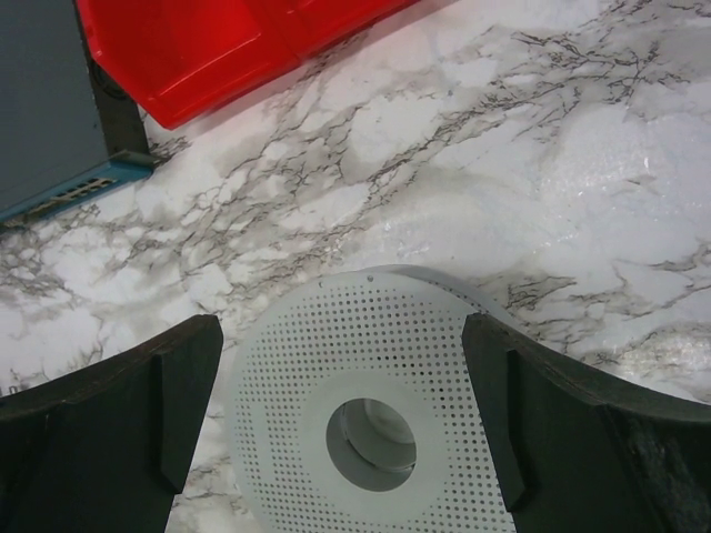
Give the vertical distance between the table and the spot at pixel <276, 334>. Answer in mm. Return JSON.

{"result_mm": 67}

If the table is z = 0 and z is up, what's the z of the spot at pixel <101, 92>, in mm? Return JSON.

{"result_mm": 36}

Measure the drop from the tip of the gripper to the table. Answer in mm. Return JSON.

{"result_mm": 157}

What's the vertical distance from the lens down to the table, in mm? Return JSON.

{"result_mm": 292}

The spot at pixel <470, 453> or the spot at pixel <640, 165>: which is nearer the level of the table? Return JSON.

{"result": "spot at pixel <640, 165>"}

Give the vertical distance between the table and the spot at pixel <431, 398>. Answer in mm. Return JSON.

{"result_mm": 67}

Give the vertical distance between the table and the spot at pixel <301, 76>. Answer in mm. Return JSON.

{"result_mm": 0}

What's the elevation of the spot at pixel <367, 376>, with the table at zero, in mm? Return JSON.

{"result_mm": 68}

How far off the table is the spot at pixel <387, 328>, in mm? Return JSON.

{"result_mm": 68}

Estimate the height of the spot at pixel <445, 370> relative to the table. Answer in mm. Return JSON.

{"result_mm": 68}

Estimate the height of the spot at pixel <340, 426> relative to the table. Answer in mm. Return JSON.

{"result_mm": 58}

